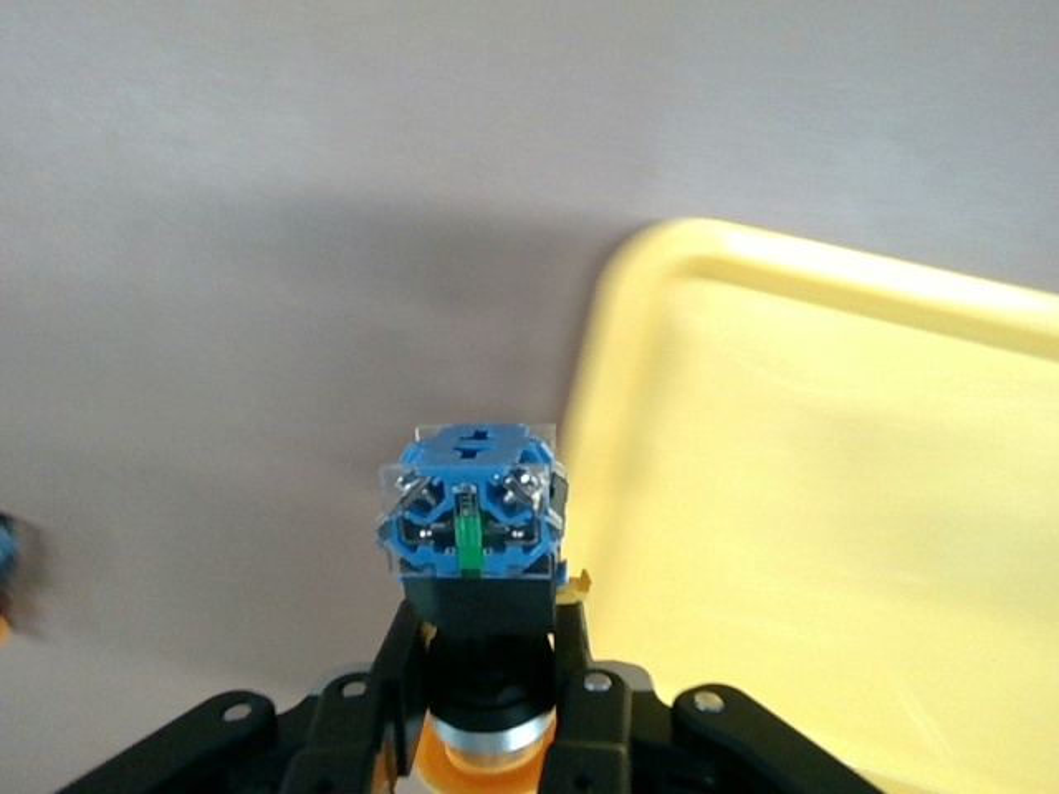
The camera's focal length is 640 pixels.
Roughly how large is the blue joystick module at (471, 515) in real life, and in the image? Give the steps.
Physical size ~ 4.3 cm
Opposite edges: (471, 424), (471, 632)
Apparent size = 632 - 424 = 208 px
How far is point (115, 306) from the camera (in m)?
0.323
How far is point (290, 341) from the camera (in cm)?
31.1
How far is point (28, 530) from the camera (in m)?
0.369
